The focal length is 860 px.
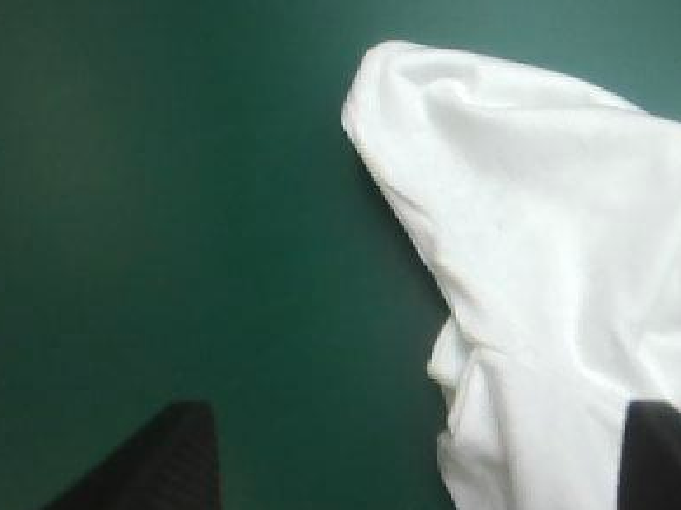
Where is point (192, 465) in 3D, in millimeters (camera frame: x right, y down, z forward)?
(-18, 26, 109)

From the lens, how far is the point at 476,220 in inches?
13.53

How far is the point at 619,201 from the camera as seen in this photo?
334 mm

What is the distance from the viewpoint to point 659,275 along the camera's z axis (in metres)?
0.324

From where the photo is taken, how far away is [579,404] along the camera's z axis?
326 millimetres

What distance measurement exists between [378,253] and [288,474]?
98 millimetres

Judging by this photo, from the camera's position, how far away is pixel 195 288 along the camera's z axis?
1.239 ft

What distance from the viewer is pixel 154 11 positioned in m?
0.409

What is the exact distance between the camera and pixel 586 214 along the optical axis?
13.29 inches

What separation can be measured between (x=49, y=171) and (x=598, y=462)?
0.878ft

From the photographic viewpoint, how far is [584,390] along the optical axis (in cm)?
32.7

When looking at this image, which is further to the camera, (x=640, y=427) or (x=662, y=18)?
(x=662, y=18)

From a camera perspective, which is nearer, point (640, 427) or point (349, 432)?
point (640, 427)

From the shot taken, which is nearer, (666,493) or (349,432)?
(666,493)

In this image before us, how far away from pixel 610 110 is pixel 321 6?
0.464ft

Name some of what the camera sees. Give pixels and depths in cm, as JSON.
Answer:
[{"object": "T-shirt", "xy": [648, 296], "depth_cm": 32.4}]

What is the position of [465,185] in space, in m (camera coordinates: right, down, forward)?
(0.051, -0.028, 0.347)

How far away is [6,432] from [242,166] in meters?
0.149
